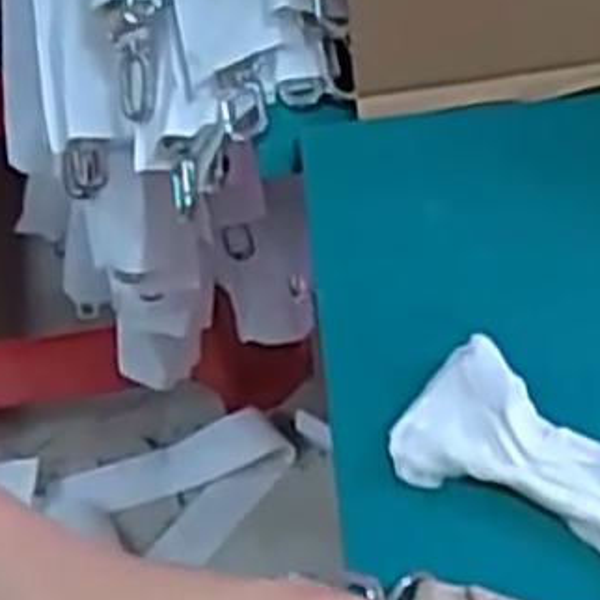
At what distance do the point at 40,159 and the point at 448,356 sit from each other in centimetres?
41.5

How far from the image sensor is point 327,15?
0.50 m

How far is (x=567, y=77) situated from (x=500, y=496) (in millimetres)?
171

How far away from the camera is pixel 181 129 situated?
530mm

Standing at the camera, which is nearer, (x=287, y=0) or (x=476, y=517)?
(x=476, y=517)

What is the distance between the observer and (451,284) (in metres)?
0.44

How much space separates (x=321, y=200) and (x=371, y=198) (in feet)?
0.06

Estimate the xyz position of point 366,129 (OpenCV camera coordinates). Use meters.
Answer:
(0.024, -0.063, 0.483)

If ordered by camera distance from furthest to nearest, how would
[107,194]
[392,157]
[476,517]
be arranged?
1. [107,194]
2. [392,157]
3. [476,517]

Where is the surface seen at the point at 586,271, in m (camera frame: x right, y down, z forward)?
(0.096, -0.010, 0.438)

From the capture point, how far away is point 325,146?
1.587ft

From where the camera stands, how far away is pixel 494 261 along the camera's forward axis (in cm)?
44.2

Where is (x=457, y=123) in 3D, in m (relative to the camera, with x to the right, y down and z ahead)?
(0.058, -0.064, 0.477)

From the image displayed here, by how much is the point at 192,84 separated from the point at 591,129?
160mm

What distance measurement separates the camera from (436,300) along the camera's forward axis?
43.6cm

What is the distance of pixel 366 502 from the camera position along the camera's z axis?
398mm

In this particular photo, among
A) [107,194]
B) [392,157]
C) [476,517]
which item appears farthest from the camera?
[107,194]

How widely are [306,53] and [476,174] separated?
88 mm

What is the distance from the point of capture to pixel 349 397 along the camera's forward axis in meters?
0.41

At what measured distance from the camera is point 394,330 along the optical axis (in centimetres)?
42.8

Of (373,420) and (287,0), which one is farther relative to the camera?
(287,0)

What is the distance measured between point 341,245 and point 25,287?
97.0 cm
